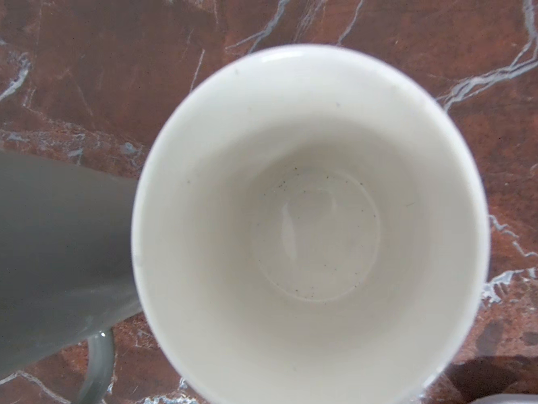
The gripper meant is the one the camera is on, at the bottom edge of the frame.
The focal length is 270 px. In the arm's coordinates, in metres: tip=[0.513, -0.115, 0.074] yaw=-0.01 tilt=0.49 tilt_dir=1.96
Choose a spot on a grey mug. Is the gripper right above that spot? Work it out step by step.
Grey mug: pixel (2, 260)
Going straight down, the gripper lands at: (301, 334)
Offset right in the picture ≈ -0.069 m
Offset up in the picture ≈ 0.046 m
Picture right, in the arm's axes = (cos(yaw), sin(yaw)) = (cos(-0.01), sin(-0.01)) = (1.000, -0.010)
Picture up, in the arm's axes = (-sin(yaw), cos(yaw)) = (0.010, 1.000)
Move = offset right * picture right + offset up * picture up = -0.069 * (1.000, -0.010) + 0.046 * (0.010, 1.000) = (-0.069, 0.047) m
Target = tip + move = (0.513, -0.115) + (-0.069, 0.047) = (0.444, -0.068) m
Length of the move = sqrt((-0.069)^2 + 0.047^2) = 0.083 m
Lined up (within 0.02 m)? 0.083 >= 0.02, so no
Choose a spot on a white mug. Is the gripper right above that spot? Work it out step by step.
White mug: pixel (310, 235)
Going straight down, the gripper lands at: (301, 334)
Offset right in the picture ≈ 0.006 m
Offset up in the picture ≈ 0.052 m
Picture right, in the arm's axes = (cos(yaw), sin(yaw)) = (cos(-0.01), sin(-0.01)) = (1.000, -0.010)
Picture up, in the arm's axes = (-sin(yaw), cos(yaw)) = (0.010, 1.000)
Move = offset right * picture right + offset up * picture up = 0.006 * (1.000, -0.010) + 0.052 * (0.010, 1.000) = (0.007, 0.052) m
Target = tip + move = (0.513, -0.115) + (0.007, 0.052) = (0.520, -0.063) m
Length of the move = sqrt(0.007^2 + 0.052^2) = 0.052 m
Lined up (within 0.02 m)? 0.052 >= 0.02, so no
